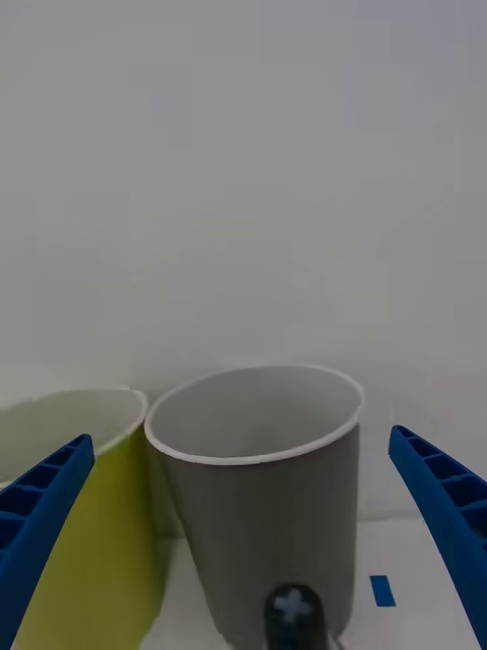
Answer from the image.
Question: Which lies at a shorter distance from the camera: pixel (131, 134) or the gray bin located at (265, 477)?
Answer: The gray bin located at (265, 477) is nearer the lens.

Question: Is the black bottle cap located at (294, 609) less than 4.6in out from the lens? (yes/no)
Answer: no

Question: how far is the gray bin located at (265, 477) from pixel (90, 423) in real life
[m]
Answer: 0.258m

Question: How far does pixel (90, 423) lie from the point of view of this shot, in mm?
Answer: Depth: 461mm.

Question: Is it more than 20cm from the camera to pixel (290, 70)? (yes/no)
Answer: yes

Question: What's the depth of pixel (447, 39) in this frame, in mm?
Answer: I'd say 376mm.

